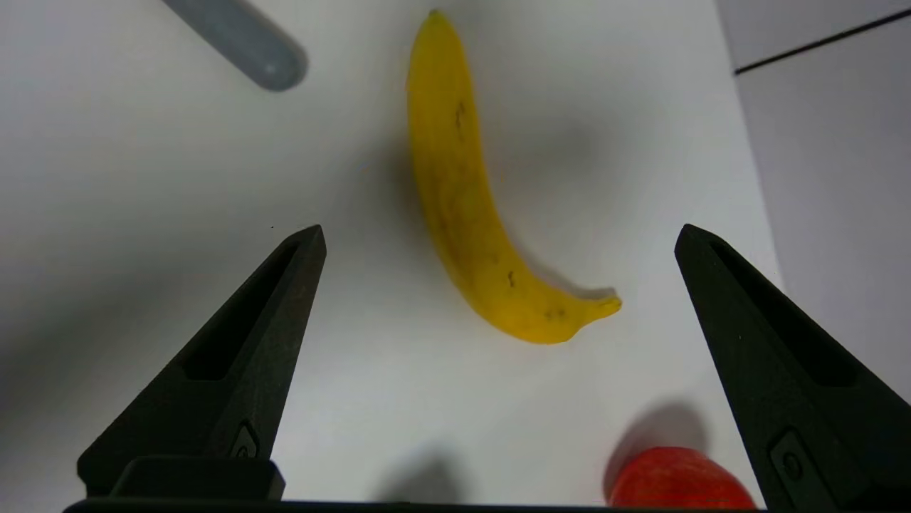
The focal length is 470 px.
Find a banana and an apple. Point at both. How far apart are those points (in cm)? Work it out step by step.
Banana: at (470, 214), depth ≈ 24.4 cm
Apple: at (676, 484), depth ≈ 27.9 cm
Gap in the image plane ≈ 20.3 cm
Depth gap = 27.9 − 24.4 = 3.5 cm
Total distance = √(gap in the image plane² + depth gap²) = √(20.3² + 3.5²) = 20.6 cm
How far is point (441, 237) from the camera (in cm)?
24.7
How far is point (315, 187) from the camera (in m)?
0.25
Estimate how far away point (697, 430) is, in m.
0.36
